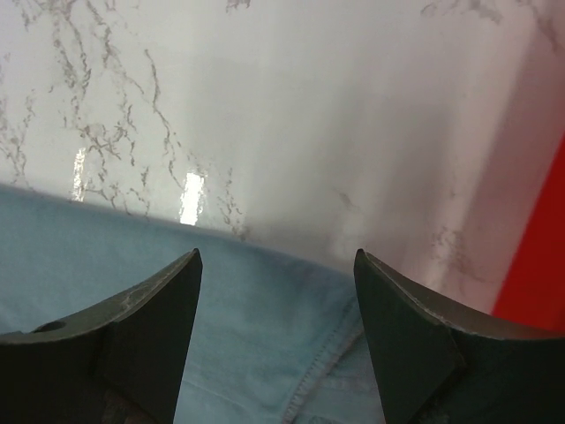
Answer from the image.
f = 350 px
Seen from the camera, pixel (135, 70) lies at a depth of 173 mm.
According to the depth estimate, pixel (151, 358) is 93 mm from the camera.
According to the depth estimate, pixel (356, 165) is 165 mm from the camera.
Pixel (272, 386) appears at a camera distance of 189 mm.
